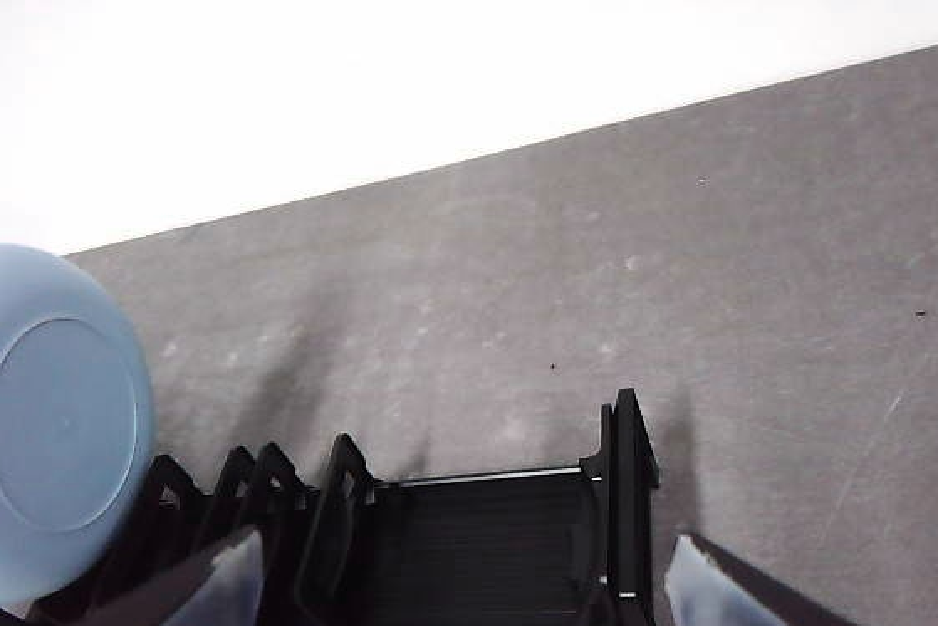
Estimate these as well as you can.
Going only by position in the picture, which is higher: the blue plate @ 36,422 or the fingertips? The blue plate @ 36,422 is higher in the picture.
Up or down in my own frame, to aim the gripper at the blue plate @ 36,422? Shift down.
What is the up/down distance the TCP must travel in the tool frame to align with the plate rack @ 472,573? Nudge it 0.179 m down.
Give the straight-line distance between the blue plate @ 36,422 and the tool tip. I estimate 0.323 m.
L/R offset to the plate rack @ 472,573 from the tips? Looks like 0.003 m right.
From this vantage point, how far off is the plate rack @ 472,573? Around 0.437 m.
